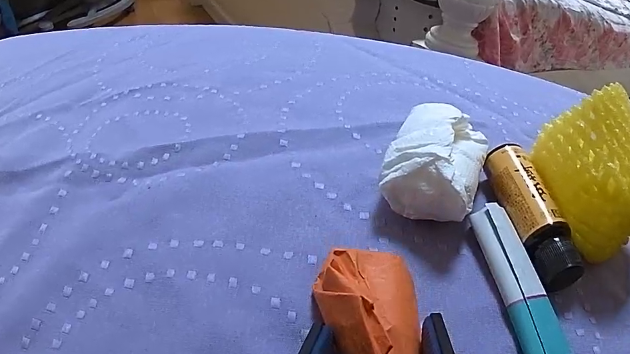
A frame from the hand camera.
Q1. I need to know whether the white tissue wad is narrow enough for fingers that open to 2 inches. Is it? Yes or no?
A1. Yes.

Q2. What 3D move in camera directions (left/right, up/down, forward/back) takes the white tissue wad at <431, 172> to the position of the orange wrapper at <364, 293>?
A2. 1.0 inches to the left, 1.6 inches down and 1.2 inches back.

